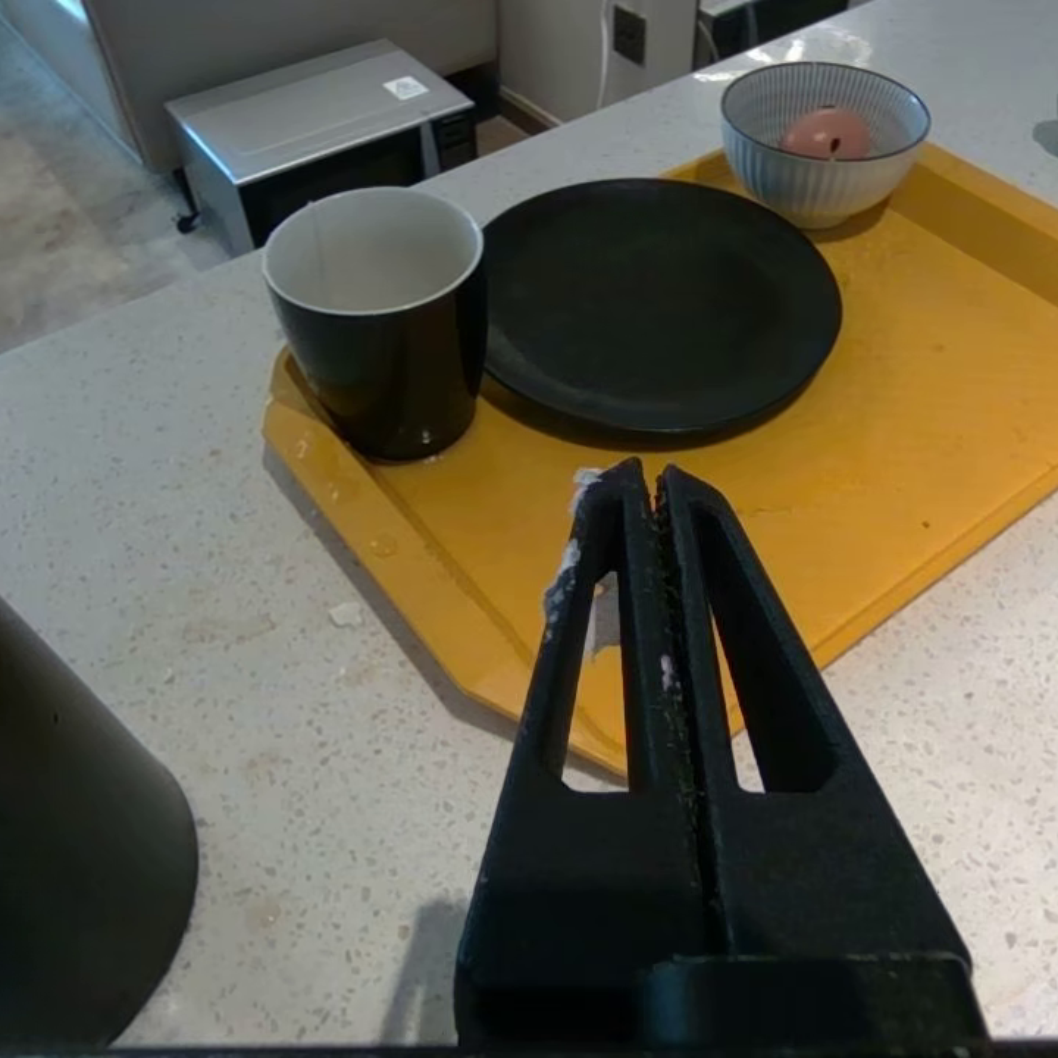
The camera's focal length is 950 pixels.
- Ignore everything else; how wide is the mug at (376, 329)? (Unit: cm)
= 8.5
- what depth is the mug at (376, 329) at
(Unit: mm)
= 368
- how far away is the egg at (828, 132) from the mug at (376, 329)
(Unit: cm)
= 32.3
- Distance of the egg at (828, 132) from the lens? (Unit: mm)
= 546
